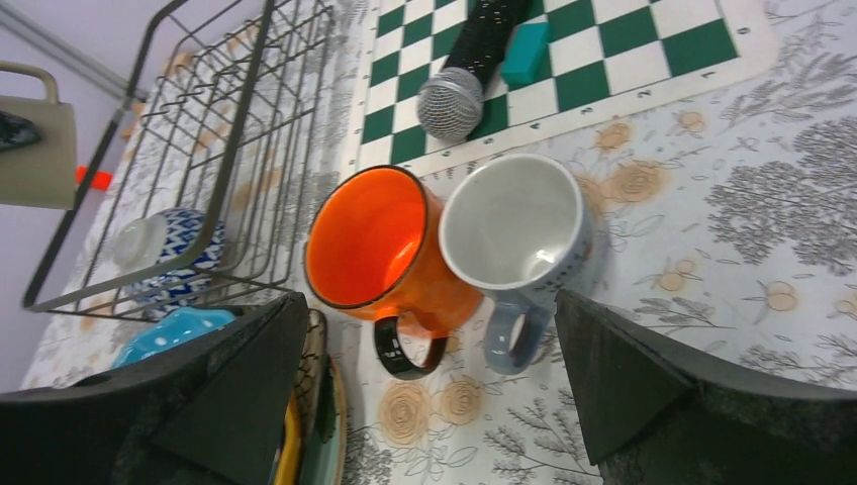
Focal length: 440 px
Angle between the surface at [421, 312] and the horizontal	87 deg
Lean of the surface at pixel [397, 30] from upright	90 deg
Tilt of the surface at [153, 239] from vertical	57 deg
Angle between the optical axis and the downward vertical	40 deg
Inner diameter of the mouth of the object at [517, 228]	6cm
